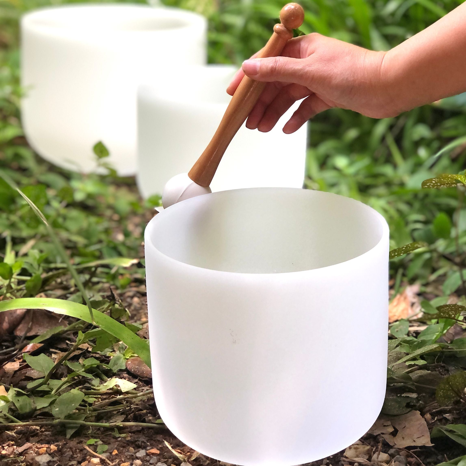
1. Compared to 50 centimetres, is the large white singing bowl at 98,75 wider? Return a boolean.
False
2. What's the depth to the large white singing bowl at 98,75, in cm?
142.9 centimetres
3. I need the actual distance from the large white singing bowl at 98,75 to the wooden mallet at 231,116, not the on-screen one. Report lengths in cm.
58.1 centimetres
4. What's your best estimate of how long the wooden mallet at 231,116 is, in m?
0.220 metres
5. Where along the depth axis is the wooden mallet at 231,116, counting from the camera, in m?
0.896 metres
